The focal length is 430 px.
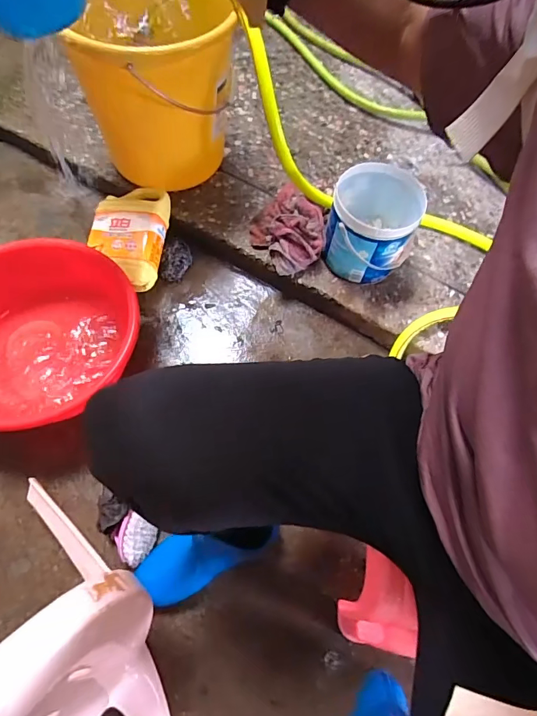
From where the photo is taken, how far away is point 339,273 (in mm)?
870

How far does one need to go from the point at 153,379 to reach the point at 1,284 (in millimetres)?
570

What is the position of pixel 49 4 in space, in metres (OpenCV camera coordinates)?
(-0.252, -0.408, 0.492)

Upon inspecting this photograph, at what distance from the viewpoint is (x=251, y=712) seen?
609mm

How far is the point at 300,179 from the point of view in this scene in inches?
33.11

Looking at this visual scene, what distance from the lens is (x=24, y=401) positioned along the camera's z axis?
0.777m

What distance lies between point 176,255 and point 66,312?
0.251m

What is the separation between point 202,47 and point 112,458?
0.658 metres

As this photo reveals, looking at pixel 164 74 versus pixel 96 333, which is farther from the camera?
pixel 96 333

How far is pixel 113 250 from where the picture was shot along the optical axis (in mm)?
837

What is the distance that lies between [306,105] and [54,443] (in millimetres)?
1011

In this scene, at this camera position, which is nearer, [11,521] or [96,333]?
[11,521]

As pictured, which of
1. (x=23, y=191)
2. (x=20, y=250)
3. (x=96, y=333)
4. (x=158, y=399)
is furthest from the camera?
(x=23, y=191)

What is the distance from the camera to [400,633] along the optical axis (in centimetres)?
53.8

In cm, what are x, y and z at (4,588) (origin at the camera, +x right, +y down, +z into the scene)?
(-40.7, 35.6, 65.8)

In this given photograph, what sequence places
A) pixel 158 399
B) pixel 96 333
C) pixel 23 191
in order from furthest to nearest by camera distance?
pixel 23 191 > pixel 96 333 > pixel 158 399

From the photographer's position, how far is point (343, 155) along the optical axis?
105.7 cm

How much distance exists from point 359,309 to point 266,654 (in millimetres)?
607

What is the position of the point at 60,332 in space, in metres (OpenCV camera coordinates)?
(-0.414, -0.050, 0.850)

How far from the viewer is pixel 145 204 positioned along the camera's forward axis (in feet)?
2.839

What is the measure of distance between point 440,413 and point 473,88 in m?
0.265

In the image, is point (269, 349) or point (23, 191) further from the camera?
point (23, 191)

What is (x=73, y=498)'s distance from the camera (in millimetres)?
714
